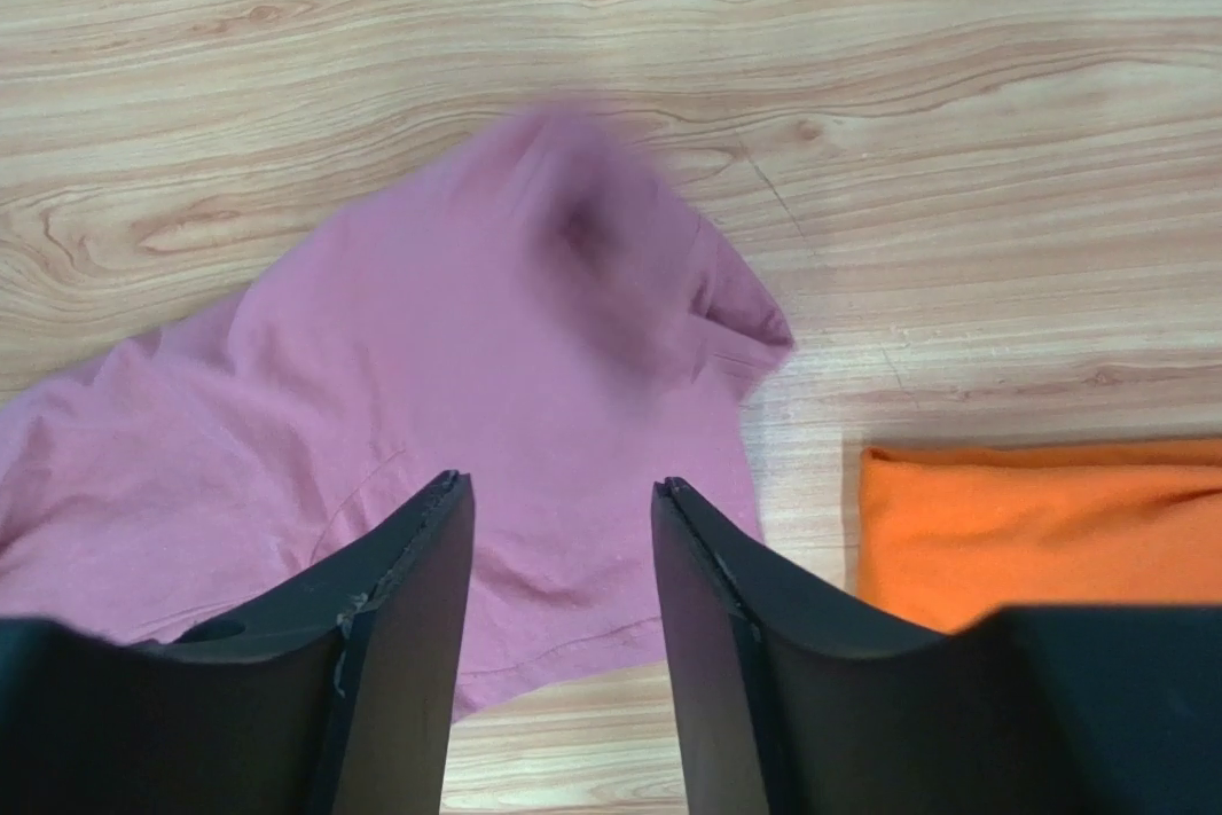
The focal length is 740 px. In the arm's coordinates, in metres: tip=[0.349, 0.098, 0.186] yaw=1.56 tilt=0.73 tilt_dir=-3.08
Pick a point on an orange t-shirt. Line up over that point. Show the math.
Orange t-shirt: pixel (1138, 520)
Where the gripper would land: (590, 378)
Error right in the image ≈ 0.209 m
Error up in the image ≈ -0.051 m
Image right, in the arm's axes = (cos(yaw), sin(yaw)) = (cos(1.56), sin(1.56)) = (0.011, 1.000)
Image up, in the arm's axes = (-sin(yaw), cos(yaw)) = (-1.000, 0.011)
Move = error right × image right + error up × image up = 0.209 × (0.011, 1.000) + (-0.051) × (-1.000, 0.011) = (0.053, 0.208) m
Goal = tip + move = (0.349, 0.098) + (0.053, 0.208) = (0.402, 0.306) m
Length of the move = √(0.053² + 0.208²) = 0.215 m
Lined up before moving (within 0.02 m)? 0.215 ≥ 0.02, so no
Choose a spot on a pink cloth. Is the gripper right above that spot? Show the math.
Pink cloth: pixel (517, 329)
Where the gripper would land: (590, 378)
Error right in the image ≈ -0.031 m
Error up in the image ≈ 0.021 m
Image right, in the arm's axes = (cos(yaw), sin(yaw)) = (cos(1.56), sin(1.56)) = (0.011, 1.000)
Image up, in the arm's axes = (-sin(yaw), cos(yaw)) = (-1.000, 0.011)
Move = error right × image right + error up × image up = -0.031 × (0.011, 1.000) + 0.021 × (-1.000, 0.011) = (-0.021, -0.031) m
Goal = tip + move = (0.349, 0.098) + (-0.021, -0.031) = (0.328, 0.067) m
Length of the move = √((-0.021)² + (-0.031)²) = 0.037 m
Lined up (within 0.02 m)? 0.037 ≥ 0.02, so no
